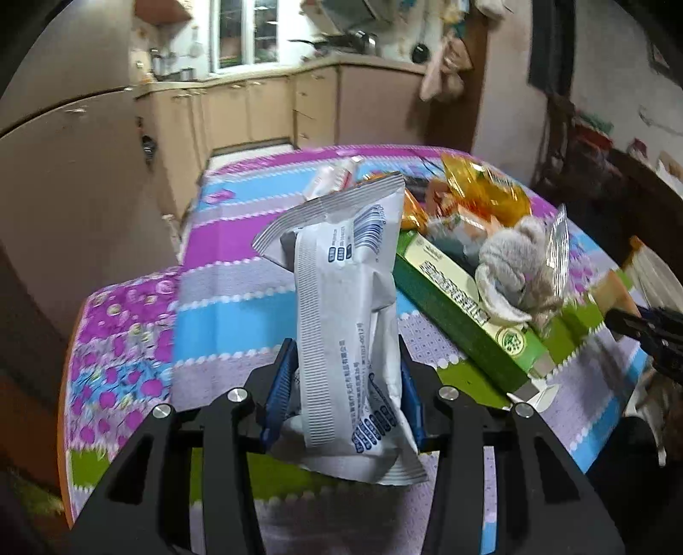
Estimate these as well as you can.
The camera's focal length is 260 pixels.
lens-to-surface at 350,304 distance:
0.096 m
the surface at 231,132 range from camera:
2.154 m
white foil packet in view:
yes
